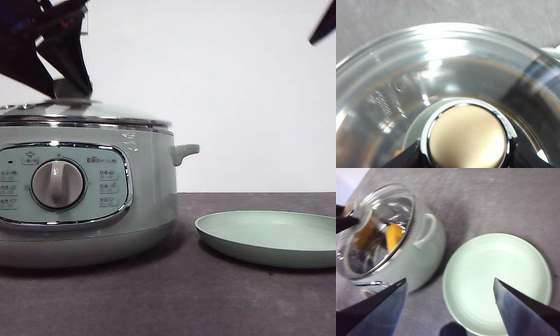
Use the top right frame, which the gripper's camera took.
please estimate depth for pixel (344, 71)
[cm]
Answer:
18.9
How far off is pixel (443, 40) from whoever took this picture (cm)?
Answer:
19.9
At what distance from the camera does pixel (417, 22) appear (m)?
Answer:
0.419
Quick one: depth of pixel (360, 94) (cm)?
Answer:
19.3
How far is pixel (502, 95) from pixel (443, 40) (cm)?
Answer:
6.8
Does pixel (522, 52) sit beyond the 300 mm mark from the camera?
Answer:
no
